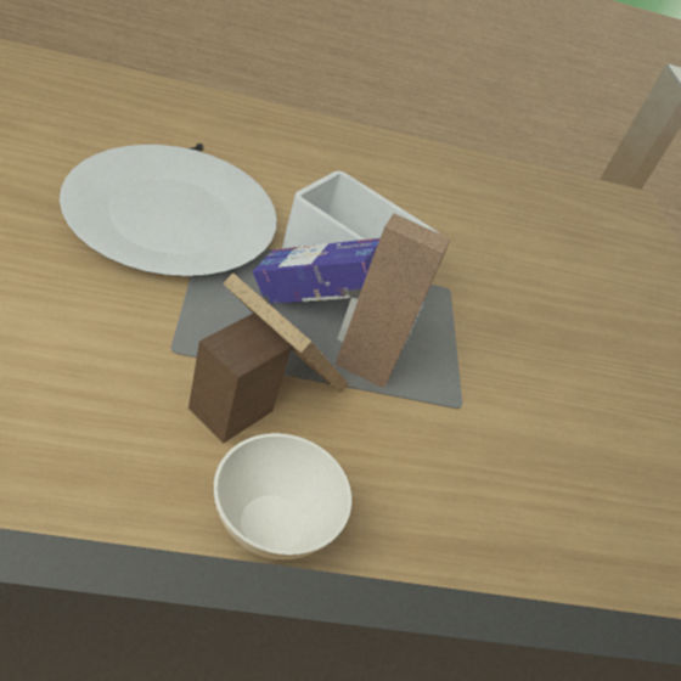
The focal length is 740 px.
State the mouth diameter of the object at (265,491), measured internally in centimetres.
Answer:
12
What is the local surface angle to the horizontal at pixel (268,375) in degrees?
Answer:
90
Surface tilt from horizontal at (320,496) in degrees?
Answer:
59
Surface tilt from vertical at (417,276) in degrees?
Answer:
0
